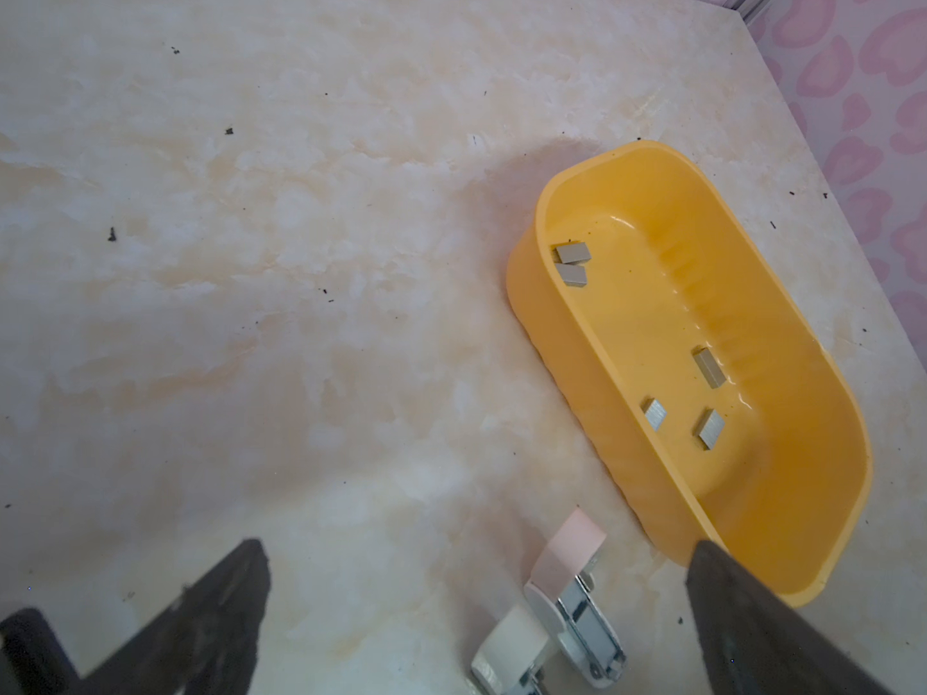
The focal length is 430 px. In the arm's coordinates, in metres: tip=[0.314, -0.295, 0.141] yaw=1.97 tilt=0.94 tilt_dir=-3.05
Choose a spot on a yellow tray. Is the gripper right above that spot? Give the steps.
Yellow tray: pixel (808, 414)
Where the gripper would land: (362, 543)
Offset right in the image ≈ 0.286 m
Offset up in the image ≈ 0.068 m
Image right, in the arm's axes = (cos(yaw), sin(yaw)) = (cos(1.97), sin(1.97)) = (-0.389, 0.921)
Image up, in the arm's axes = (-sin(yaw), cos(yaw)) = (-0.921, -0.389)
Move = offset right × image right + offset up × image up = 0.286 × (-0.389, 0.921) + 0.068 × (-0.921, -0.389) = (-0.174, 0.237) m
Target = tip + move = (0.314, -0.295) + (-0.174, 0.237) = (0.140, -0.058) m
Distance to move = √((-0.174)² + 0.237²) = 0.294 m
Lined up (within 0.02 m)? 0.294 ≥ 0.02, so no
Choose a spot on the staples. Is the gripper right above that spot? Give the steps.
Staples: pixel (710, 429)
Where the gripper would land: (362, 543)
Offset right in the image ≈ 0.232 m
Offset up in the image ≈ 0.062 m
Image right, in the arm's axes = (cos(yaw), sin(yaw)) = (cos(1.97), sin(1.97)) = (-0.389, 0.921)
Image up, in the arm's axes = (-sin(yaw), cos(yaw)) = (-0.921, -0.389)
Move = offset right × image right + offset up × image up = 0.232 × (-0.389, 0.921) + 0.062 × (-0.921, -0.389) = (-0.147, 0.190) m
Target = tip + move = (0.314, -0.295) + (-0.147, 0.190) = (0.167, -0.105) m
Distance to move = √((-0.147)² + 0.190²) = 0.240 m
Lined up (within 0.02 m)? 0.240 ≥ 0.02, so no
